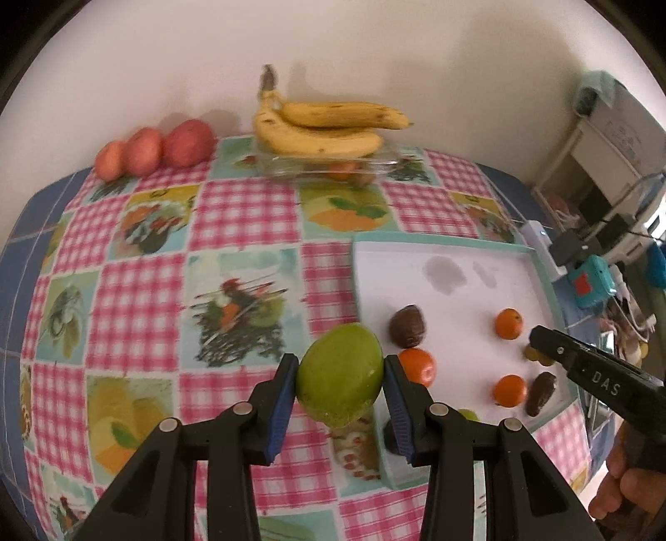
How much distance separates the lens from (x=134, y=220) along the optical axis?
23.9cm

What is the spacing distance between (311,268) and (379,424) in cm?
15.8

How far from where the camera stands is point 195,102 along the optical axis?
0.927 ft

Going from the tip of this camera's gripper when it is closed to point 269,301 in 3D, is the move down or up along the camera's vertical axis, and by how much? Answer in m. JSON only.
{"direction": "up", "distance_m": 0.026}

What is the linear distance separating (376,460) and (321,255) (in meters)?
0.202

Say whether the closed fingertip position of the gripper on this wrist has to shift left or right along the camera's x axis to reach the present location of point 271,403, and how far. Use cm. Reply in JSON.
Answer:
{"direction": "left", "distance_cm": 2.1}

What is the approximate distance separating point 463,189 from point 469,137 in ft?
0.494

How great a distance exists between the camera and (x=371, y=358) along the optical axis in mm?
100

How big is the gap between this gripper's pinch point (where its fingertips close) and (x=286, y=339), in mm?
98

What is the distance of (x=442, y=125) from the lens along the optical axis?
38.4 cm

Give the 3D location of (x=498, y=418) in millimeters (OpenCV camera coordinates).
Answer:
(171, 134, 209)

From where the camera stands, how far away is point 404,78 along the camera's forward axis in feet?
0.995

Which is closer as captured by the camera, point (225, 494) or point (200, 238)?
point (225, 494)

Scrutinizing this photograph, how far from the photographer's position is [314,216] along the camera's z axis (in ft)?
0.921

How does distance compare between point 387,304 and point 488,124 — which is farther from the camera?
point 488,124

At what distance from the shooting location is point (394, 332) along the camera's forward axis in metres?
0.209

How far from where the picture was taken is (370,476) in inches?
6.85

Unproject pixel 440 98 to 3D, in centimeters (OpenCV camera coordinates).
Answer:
(18.6, -35.0, 33.5)

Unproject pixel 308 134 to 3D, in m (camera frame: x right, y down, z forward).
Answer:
(-0.034, -0.188, 0.261)

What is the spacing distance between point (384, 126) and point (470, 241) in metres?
0.190

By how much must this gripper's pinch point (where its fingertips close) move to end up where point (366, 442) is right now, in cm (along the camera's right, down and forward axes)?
(2.5, 9.1, 5.8)

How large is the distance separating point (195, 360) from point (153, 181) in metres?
0.281

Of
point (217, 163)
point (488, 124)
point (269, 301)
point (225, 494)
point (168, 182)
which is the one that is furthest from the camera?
point (488, 124)

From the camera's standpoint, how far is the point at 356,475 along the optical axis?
0.173 m

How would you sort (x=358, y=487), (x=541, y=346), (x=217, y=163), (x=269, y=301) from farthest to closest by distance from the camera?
1. (x=217, y=163)
2. (x=269, y=301)
3. (x=358, y=487)
4. (x=541, y=346)

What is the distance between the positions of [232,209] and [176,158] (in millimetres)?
142

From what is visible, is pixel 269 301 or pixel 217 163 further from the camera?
pixel 217 163
